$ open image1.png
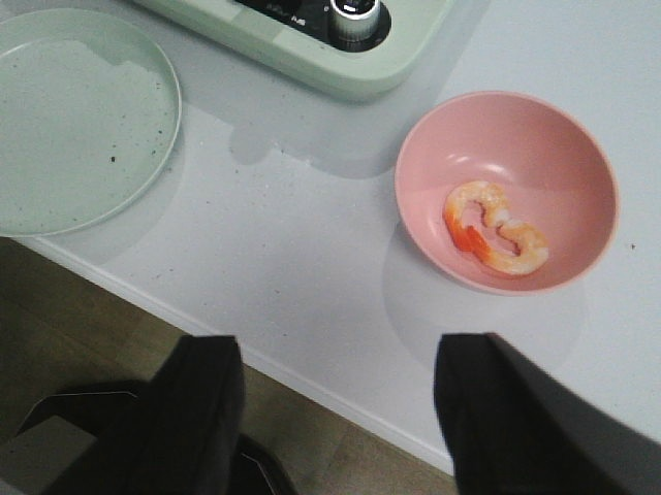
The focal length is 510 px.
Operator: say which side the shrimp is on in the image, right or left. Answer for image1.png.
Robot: right
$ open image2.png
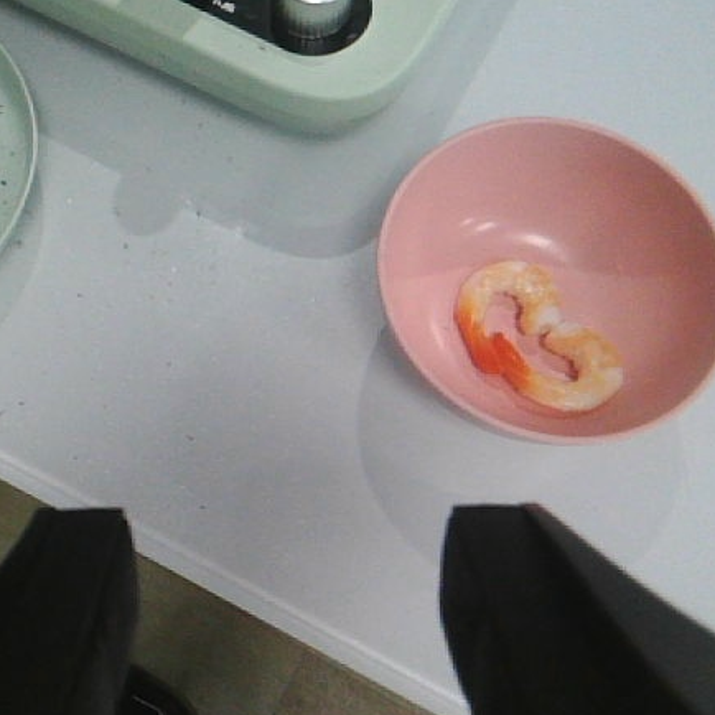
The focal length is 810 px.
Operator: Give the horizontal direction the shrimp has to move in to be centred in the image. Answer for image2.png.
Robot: left
